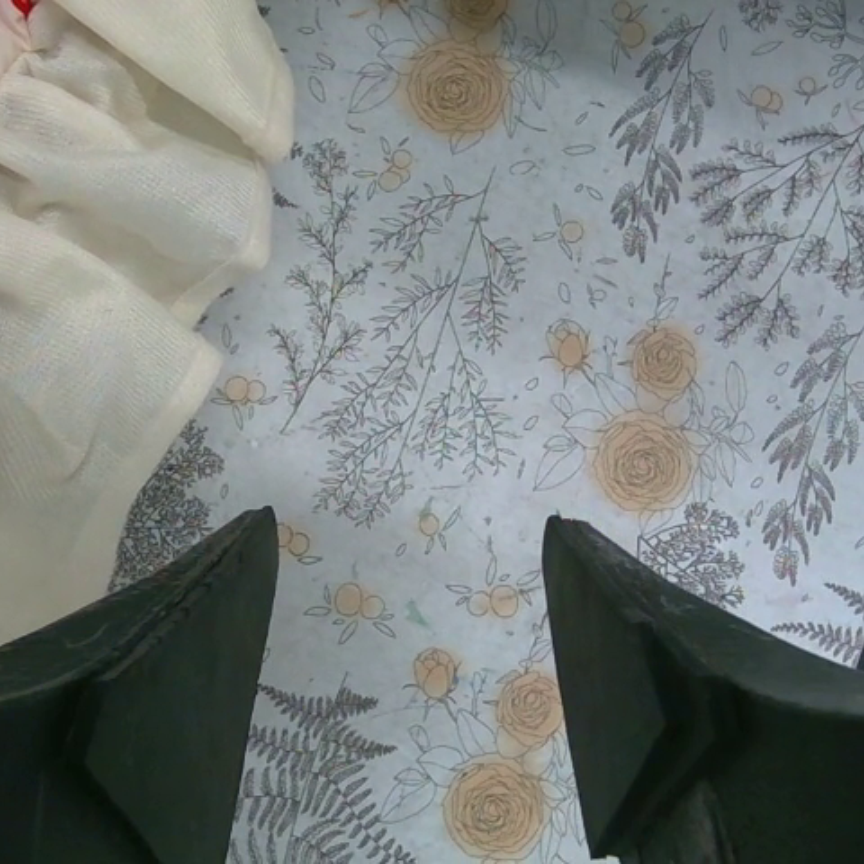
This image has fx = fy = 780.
**Report the distance the floral cloth at <605, 314> lies ahead of the fingertips along the gripper's heading.
a: 35 cm b: 7 cm c: 16 cm**
c

**Give the lateral move that would center the gripper on the floral cloth at <605, 314>.
a: right 8 cm b: left 8 cm**
a

